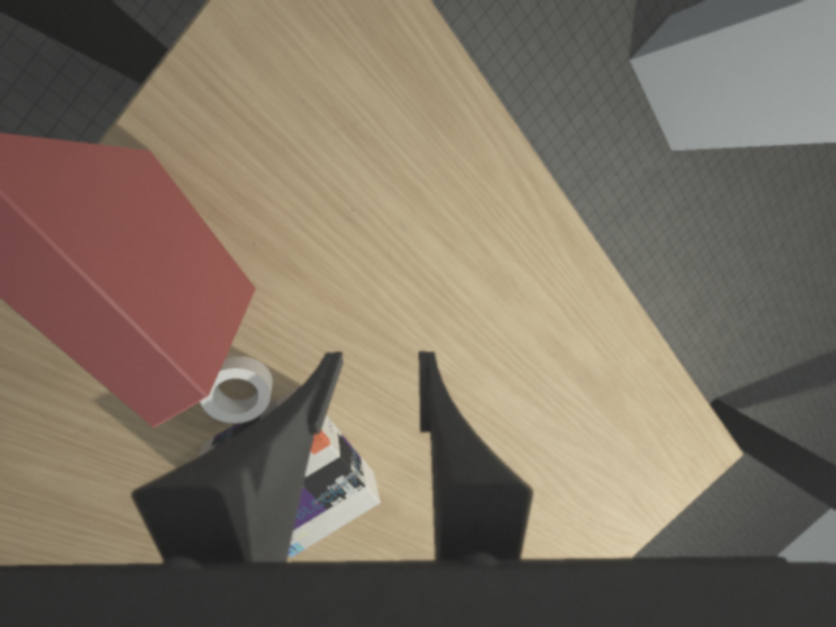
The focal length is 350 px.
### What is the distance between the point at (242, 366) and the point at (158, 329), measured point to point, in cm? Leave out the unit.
14.3

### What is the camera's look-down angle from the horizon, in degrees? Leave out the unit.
63

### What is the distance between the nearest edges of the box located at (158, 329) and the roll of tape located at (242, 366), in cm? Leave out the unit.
4.4

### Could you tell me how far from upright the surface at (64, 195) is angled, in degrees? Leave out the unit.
0

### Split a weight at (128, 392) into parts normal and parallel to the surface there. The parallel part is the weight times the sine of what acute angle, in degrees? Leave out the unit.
0

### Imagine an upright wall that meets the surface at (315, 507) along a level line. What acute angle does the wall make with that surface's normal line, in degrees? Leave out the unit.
0

